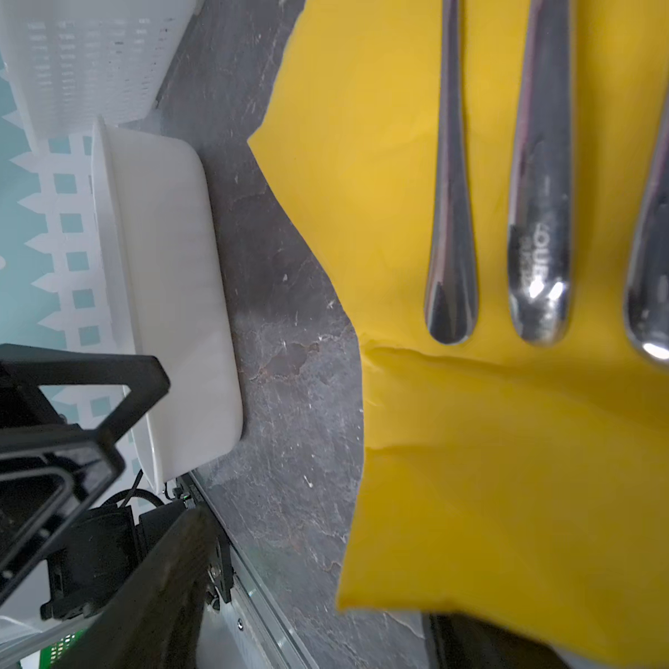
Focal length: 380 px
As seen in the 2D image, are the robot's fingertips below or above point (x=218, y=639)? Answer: above
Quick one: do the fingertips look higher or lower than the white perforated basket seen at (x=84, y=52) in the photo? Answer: lower
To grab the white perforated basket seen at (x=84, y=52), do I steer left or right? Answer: left
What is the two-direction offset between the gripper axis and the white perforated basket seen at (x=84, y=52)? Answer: 5.2 in left, then 4.8 in up
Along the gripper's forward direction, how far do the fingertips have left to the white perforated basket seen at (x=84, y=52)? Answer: about 8.2 in
